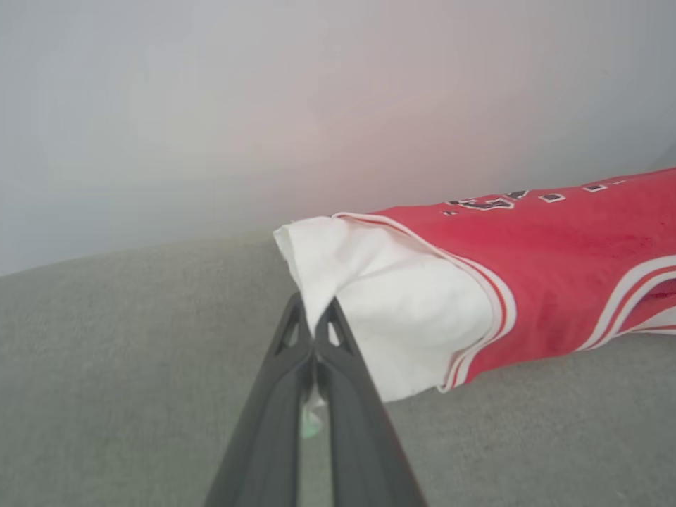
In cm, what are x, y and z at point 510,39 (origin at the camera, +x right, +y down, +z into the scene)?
(14.8, -18.4, 29.6)

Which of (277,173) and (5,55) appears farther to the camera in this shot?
(277,173)

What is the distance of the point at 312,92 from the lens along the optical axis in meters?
0.303

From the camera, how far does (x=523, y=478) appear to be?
186mm

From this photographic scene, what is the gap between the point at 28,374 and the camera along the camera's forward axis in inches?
7.86

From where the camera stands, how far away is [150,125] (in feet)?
0.981

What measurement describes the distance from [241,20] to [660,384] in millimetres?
373

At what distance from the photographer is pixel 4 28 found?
0.209 meters

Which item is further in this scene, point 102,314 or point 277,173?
point 277,173

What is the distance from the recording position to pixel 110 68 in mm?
250

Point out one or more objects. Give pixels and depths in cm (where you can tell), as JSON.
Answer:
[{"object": "cushion", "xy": [44, 365], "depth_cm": 20.3}, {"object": "garment", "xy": [572, 267]}]

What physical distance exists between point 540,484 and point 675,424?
0.328 ft

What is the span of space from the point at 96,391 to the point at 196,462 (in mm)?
76

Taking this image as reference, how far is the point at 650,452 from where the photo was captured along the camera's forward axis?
0.198 m

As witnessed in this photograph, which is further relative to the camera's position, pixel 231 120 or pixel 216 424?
pixel 231 120

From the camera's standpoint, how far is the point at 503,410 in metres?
0.205

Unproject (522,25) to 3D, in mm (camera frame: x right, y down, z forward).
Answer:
(154, -190, 286)

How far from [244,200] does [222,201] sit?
0.026m
